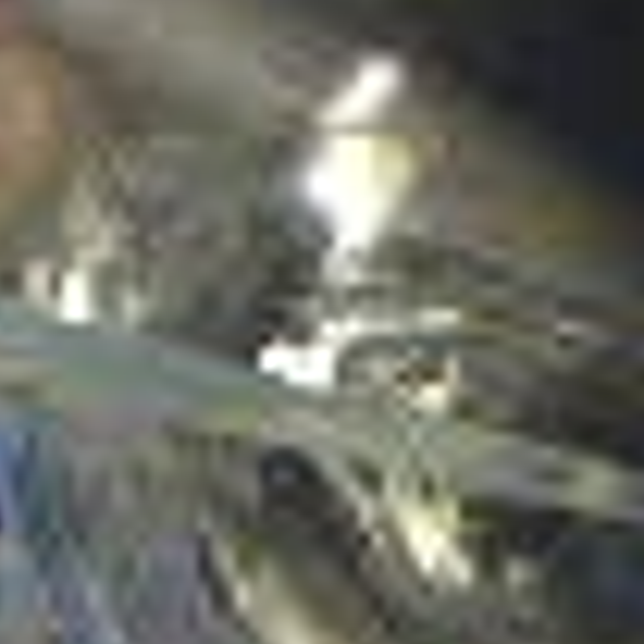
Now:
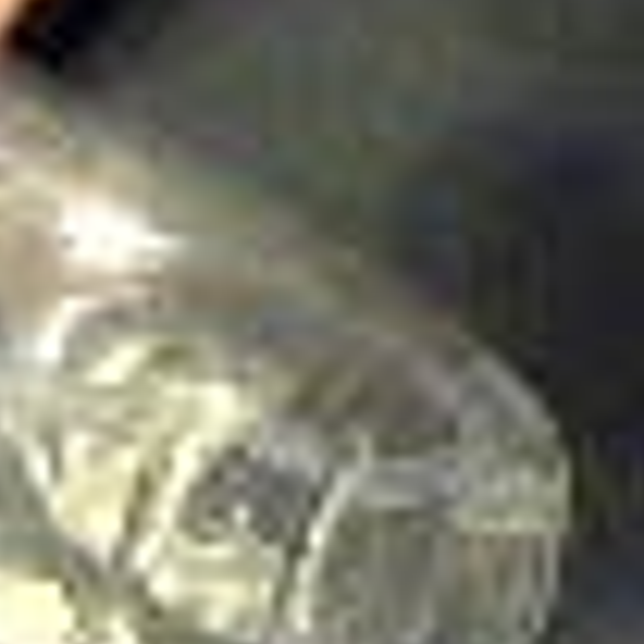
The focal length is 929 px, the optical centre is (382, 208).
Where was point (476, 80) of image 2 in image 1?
out of view
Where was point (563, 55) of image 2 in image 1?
out of view
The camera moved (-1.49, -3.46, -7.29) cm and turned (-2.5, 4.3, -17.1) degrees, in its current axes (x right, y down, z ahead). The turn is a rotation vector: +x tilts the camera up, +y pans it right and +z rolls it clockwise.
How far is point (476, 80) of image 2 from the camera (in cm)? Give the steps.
Same point in image 1: out of view, so can't triangulate
Depth ≈ 25.9 cm
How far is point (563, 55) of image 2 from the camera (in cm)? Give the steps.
Same point in image 1: out of view, so can't triangulate
Depth ≈ 24.9 cm
